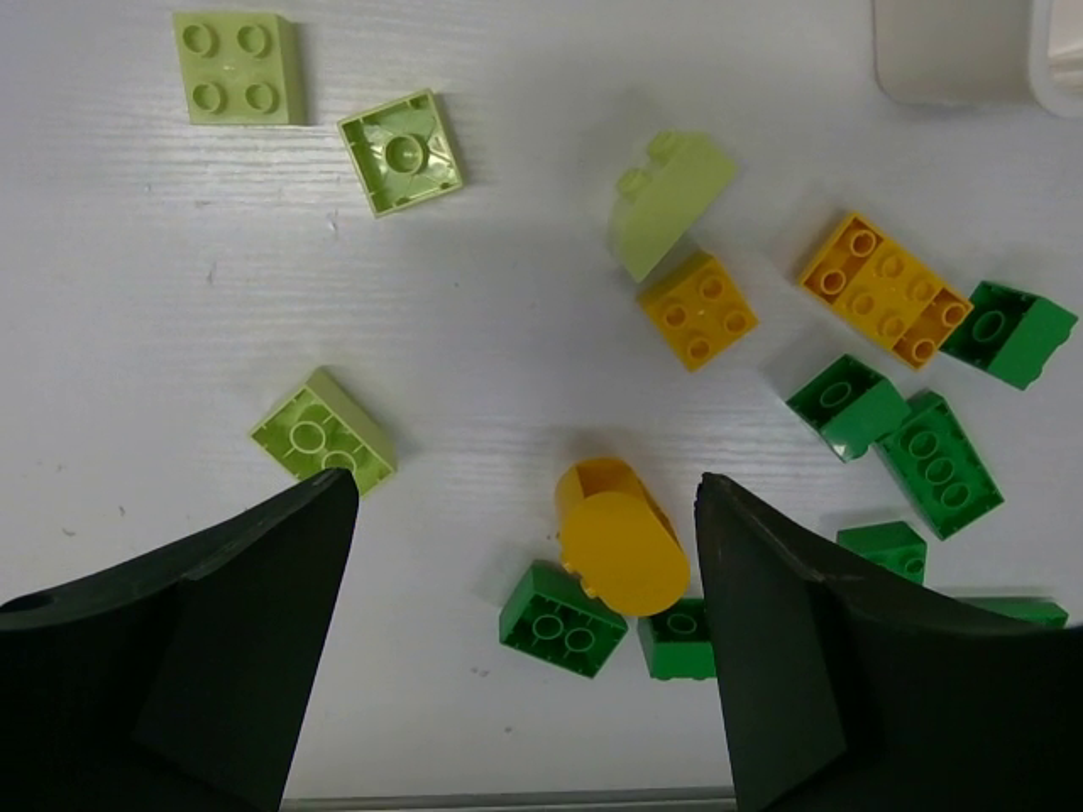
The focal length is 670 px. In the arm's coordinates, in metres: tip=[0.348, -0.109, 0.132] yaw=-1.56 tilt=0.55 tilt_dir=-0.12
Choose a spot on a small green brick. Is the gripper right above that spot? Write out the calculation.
Small green brick: at (317, 432)
Where the gripper would land: (502, 354)
Gap right in the picture ≈ -0.069 m
Gap up in the picture ≈ -0.025 m
Picture right, in the arm's axes = (cos(yaw), sin(yaw)) = (cos(-1.56), sin(-1.56)) = (0.011, -1.000)
Picture up, in the arm's axes = (-sin(yaw), cos(yaw)) = (1.000, 0.011)
Move = gap right × picture right + gap up × picture up = -0.069 × (0.011, -1.000) + (-0.025) × (1.000, 0.011) = (-0.026, 0.069) m
Goal = tip + move = (0.348, -0.109) + (-0.026, 0.069) = (0.322, -0.040) m
Distance to move = √((-0.026)² + 0.069²) = 0.074 m
Lined up (within 0.02 m)? 0.074 ≥ 0.02, so no
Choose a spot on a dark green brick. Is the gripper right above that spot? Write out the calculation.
Dark green brick: at (1012, 330)
Where the gripper would land: (502, 354)
Gap right in the picture ≈ 0.189 m
Gap up in the picture ≈ 0.015 m
Picture right, in the arm's axes = (cos(yaw), sin(yaw)) = (cos(-1.56), sin(-1.56)) = (0.011, -1.000)
Picture up, in the arm's axes = (-sin(yaw), cos(yaw)) = (1.000, 0.011)
Move = gap right × picture right + gap up × picture up = 0.189 × (0.011, -1.000) + 0.015 × (1.000, 0.011) = (0.017, -0.189) m
Goal = tip + move = (0.348, -0.109) + (0.017, -0.189) = (0.365, -0.298) m
Distance to move = √(0.017² + (-0.189)²) = 0.190 m
Lined up (within 0.02 m)? 0.190 ≥ 0.02, so no
